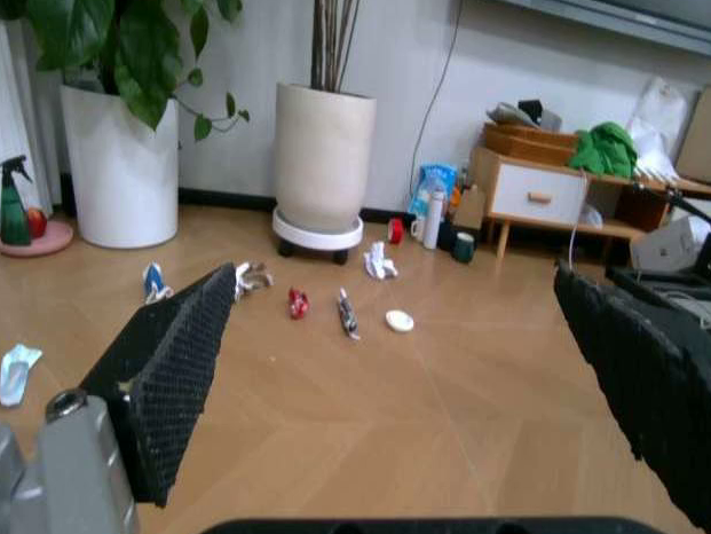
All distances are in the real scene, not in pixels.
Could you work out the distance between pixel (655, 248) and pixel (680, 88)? 0.92 metres.
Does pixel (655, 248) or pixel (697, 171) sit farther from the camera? Pixel (697, 171).
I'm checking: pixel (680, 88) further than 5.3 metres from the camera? No.
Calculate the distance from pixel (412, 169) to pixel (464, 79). 0.44 metres.
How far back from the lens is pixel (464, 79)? 1.93 metres.
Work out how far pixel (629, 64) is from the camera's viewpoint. 2.07 metres.
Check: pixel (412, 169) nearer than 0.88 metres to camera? No.
